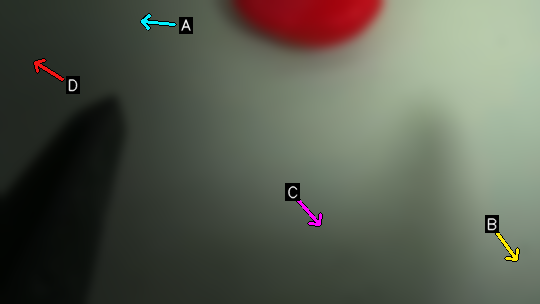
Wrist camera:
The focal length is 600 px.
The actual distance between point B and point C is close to 2.2in.
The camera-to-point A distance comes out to 7.7in.
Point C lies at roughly 6.8in from the camera.
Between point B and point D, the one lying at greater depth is point D.
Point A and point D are 1.4in apart.
